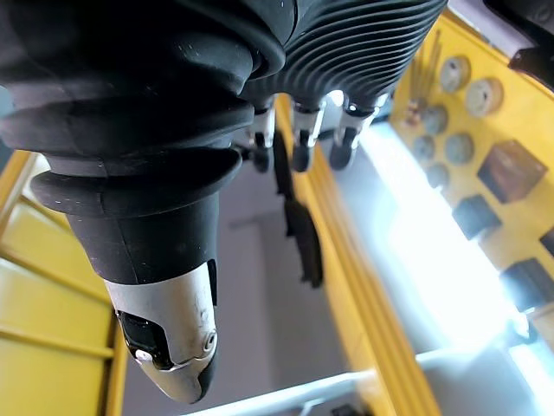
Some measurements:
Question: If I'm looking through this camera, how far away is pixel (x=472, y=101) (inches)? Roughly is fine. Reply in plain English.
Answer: Pixel (x=472, y=101) is at a depth of 25 in.

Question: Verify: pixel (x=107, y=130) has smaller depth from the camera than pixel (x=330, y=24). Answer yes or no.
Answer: yes

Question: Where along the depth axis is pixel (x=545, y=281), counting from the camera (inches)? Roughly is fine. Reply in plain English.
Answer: Relative to the camera, pixel (x=545, y=281) sits at a depth of 23 in.

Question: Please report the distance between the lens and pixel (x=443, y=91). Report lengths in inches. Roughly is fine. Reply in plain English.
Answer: The distance from the camera to pixel (x=443, y=91) is 30 in.

